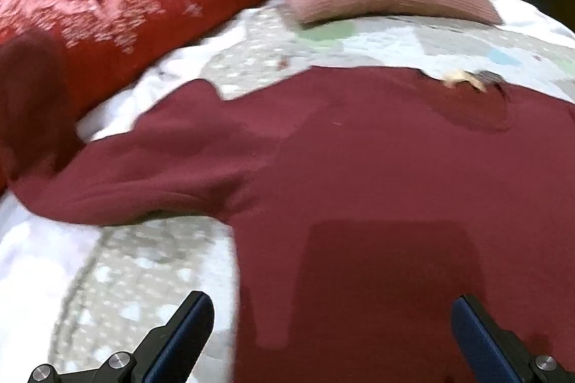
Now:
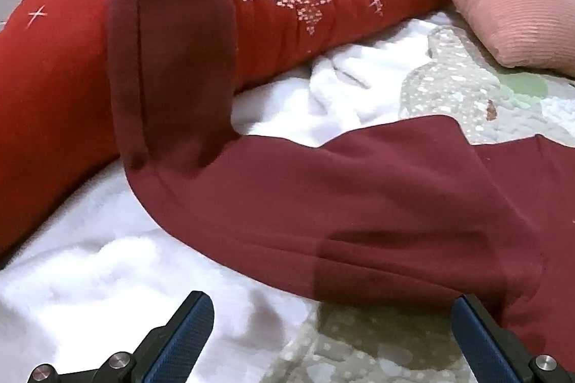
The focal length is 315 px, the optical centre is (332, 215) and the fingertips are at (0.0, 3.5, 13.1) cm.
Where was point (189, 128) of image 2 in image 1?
[45, 145]
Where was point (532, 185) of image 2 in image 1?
[292, 107]
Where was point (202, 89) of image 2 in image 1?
[49, 119]
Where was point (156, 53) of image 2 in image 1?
[16, 104]
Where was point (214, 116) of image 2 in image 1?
[60, 134]
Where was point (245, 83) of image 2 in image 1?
[83, 106]
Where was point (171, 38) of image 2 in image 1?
[23, 91]
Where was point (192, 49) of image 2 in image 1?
[38, 95]
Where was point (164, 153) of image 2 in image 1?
[33, 166]
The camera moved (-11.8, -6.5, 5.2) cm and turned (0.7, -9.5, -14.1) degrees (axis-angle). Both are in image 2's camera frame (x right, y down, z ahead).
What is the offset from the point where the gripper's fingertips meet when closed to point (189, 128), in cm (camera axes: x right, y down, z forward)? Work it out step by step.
Same point in image 1: (45, 145)
Lens distortion: too large to triangulate
Depth by eye ≈ 19.3 cm
Right of the camera ≈ -9.7 cm
Down from the camera ≈ -6.0 cm
From the fingertips = (right, down, depth) - fingertips = (-9.7, -6.0, 19.3) - (0.0, 3.5, 13.1) = (-9.7, -9.5, 6.2) cm
Between the fingers? no
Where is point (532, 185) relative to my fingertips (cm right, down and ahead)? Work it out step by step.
Same point in image 1: (292, 107)
Lens distortion: too large to triangulate
Depth by eye ≈ 19.9 cm
Right of the camera ≈ 14.9 cm
Down from the camera ≈ -2.2 cm
From the fingertips = (right, down, depth) - fingertips = (14.9, -2.2, 19.9) - (0.0, 3.5, 13.1) = (14.9, -5.7, 6.8) cm
Between the fingers? no
